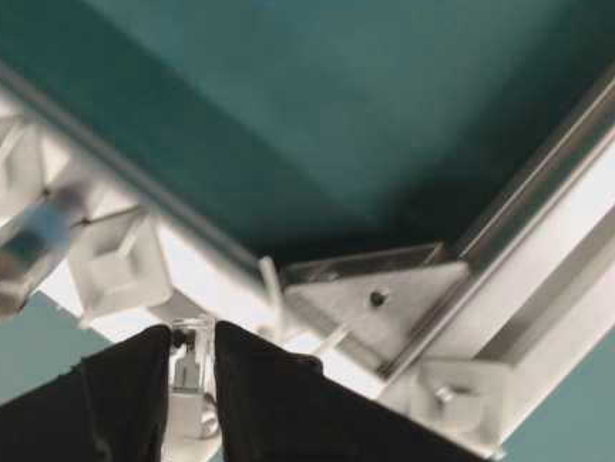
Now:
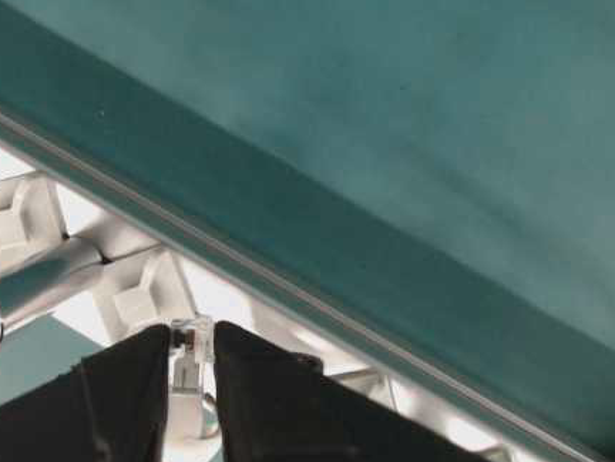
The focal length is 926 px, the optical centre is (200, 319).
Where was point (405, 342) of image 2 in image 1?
[76, 120]
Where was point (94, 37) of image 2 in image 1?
out of view
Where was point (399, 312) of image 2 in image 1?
[74, 91]
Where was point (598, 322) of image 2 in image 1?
[254, 119]
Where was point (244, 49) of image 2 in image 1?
out of view
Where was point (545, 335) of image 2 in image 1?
[207, 127]
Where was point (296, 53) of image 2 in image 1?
out of view
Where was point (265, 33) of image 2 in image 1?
out of view
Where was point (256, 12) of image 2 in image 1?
out of view
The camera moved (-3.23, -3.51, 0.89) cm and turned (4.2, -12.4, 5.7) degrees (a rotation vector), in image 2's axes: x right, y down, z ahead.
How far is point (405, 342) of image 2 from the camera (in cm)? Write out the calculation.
Same point in image 1: (76, 120)
Lens distortion: small
Corrected for the turn = (76, 120) rotated by (-4.2, 12.4, -5.7) degrees = (262, 194)
Disparity in y = 194 − 342 = -148 px
Pixels from centre = 194 − 319 = -125 px
Depth = (focal length × move down − pixels from centre × move ahead) ÷ disparity = (926 × (-3.51) − (-125) × 0.89) ÷ (-148) = (-3250.26 − (-111.25)) ÷ (-148) = -3139.01 ÷ (-148) = 21.2 cm
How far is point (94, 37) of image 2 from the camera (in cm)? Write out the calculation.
Same point in image 1: out of view, so can't triangulate
Depth by eye ≈ 22.0 cm
